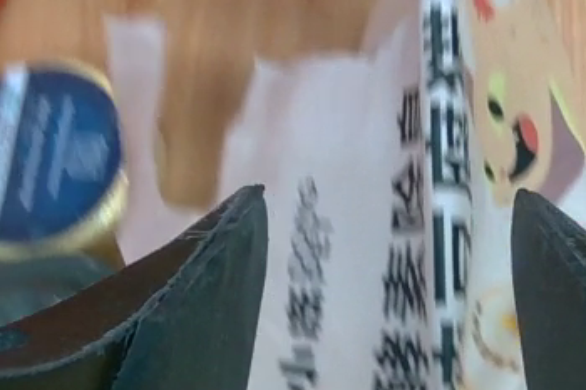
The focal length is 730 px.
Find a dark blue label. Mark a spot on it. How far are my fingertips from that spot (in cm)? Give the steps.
Where the fingertips would meet: at (388, 205), depth ≈ 14.9 cm
Dark blue label: at (29, 159), depth ≈ 35.9 cm
Ahead = object depth − fingertip depth = 35.9 − 14.9 = 21.0 cm
Right of the fingertips ≈ -18.1 cm
Down from the fingertips ≈ 0.2 cm
Total distance = √(ahead² + right² + down²) = √(21.0² + (-18.1)² + 0.2²) = 27.7 cm
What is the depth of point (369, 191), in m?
0.236
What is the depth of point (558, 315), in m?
0.109
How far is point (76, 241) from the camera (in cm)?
34.7
